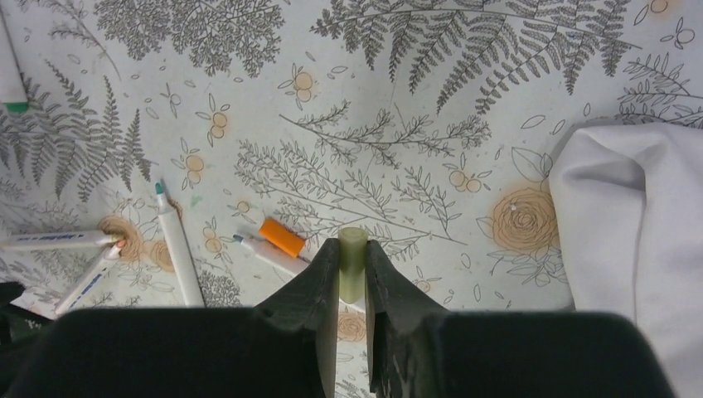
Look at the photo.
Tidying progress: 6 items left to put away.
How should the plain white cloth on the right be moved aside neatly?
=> Lift it gently by one edge.
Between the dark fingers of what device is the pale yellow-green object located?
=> Gripper
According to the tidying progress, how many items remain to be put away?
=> There are 6 items left to put away.
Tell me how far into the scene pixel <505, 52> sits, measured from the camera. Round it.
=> The camera is 7 inches from pixel <505, 52>.
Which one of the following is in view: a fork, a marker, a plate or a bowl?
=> Marker
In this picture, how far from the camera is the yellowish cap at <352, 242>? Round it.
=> The yellowish cap at <352, 242> sits about 5 inches away.
